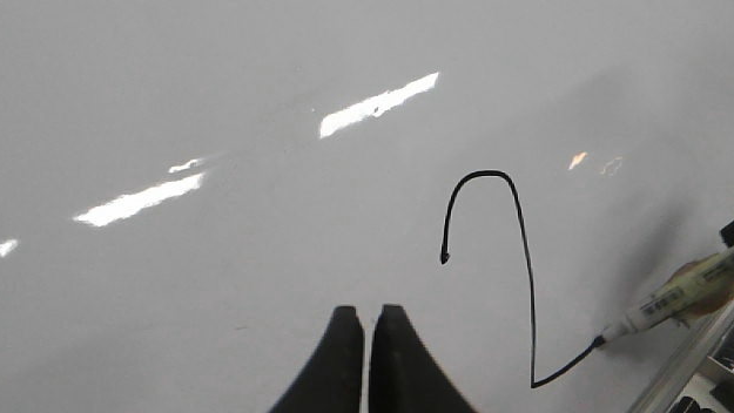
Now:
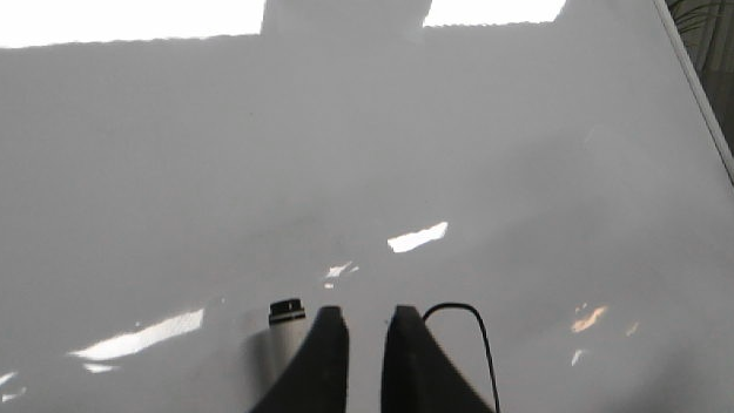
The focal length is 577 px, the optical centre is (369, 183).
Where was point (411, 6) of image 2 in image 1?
out of view
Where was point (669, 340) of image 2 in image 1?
[700, 195]
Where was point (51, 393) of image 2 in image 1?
[86, 299]
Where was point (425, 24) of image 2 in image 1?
out of view
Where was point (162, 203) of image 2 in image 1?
[178, 79]
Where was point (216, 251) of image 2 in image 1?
[245, 132]
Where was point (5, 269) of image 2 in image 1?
[9, 166]
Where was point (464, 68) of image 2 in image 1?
out of view
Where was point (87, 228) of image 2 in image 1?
[96, 113]
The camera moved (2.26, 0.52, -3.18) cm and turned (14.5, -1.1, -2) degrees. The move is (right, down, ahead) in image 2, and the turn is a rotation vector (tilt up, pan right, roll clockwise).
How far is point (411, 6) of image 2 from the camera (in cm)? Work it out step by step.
Match in image 1: out of view, so can't triangulate
Depth by eye: about 35.5 cm
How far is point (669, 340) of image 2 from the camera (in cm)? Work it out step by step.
Match in image 1: (700, 195)
Lens distortion: small
Without the rotation = (700, 195) rotated by (-14.5, 1.1, 2) degrees = (726, 359)
Parallax in x = 726 - 669 = 57 px
Pixels from centre = 726 - 369 = 357 px
Depth = (focal length * move right - pixels from centre * move ahead) / parallax = (577 * 2.26 - 357 * (-3.18)) / 57 = (1304.02 - (-1135.26)) / 57 = 2439.28 / 57 = 42.8 cm
